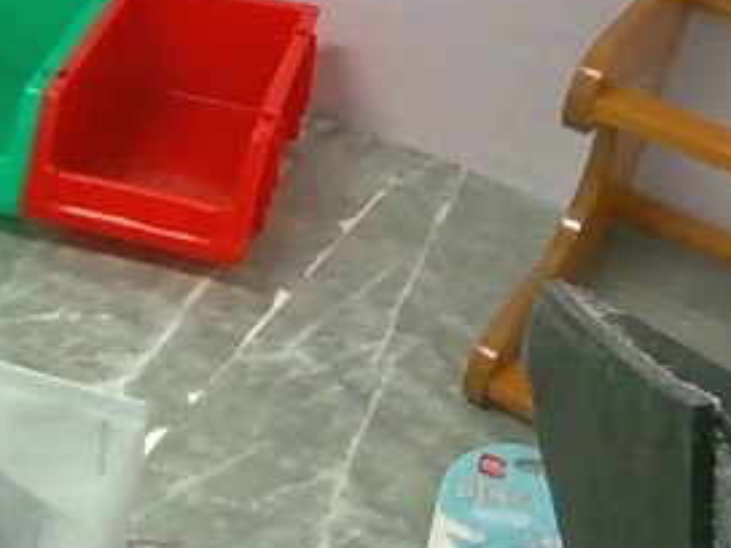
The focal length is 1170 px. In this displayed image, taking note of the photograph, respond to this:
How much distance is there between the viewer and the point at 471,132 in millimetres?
706

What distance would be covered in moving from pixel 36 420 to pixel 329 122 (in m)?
0.471

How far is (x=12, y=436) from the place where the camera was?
0.950 feet

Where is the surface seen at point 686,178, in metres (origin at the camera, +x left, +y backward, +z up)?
(-0.175, -0.664, 0.054)

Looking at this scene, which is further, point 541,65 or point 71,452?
point 541,65

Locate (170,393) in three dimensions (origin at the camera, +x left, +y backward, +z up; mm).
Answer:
(93, -548, -56)

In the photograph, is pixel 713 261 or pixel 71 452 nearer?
pixel 71 452

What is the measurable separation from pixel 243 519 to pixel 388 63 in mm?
316

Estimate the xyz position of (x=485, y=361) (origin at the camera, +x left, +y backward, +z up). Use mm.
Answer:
(-52, -547, -39)

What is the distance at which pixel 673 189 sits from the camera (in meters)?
0.670

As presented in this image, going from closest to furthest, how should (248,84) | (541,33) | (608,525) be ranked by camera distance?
(608,525) → (541,33) → (248,84)

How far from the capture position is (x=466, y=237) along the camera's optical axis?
0.665 m

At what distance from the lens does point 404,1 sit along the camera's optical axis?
0.679m

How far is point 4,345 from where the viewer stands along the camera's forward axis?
1.815 feet

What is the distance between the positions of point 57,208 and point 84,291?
45mm

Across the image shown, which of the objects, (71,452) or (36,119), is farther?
(36,119)

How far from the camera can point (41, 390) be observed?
28.2cm

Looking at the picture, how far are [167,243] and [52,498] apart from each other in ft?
0.982

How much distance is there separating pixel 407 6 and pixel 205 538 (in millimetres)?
339

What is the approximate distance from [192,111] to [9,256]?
163 millimetres

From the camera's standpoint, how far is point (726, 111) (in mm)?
594

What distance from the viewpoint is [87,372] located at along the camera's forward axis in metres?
0.550

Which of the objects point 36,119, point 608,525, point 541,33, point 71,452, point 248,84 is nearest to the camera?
point 608,525
